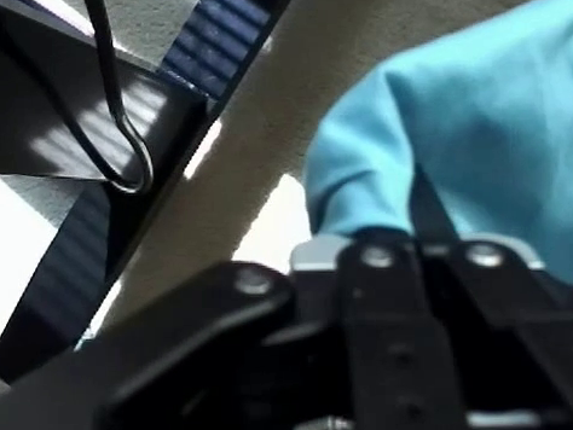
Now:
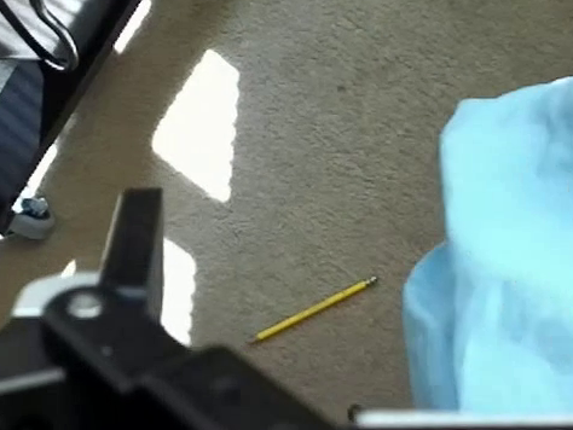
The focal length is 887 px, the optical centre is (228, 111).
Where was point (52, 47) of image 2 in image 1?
[123, 164]
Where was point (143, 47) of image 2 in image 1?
[214, 172]
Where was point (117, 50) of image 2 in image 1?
[187, 175]
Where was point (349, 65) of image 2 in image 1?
hidden
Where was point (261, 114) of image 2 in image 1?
hidden
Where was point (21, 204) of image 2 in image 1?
[81, 347]
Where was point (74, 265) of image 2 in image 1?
hidden
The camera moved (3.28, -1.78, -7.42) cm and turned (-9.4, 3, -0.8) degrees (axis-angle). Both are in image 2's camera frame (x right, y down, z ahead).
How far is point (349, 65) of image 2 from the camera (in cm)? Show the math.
Match in image 1: hidden, so can't triangulate
Depth: about 100.6 cm
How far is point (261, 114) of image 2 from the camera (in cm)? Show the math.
Match in image 1: hidden, so can't triangulate
Depth: about 102.9 cm
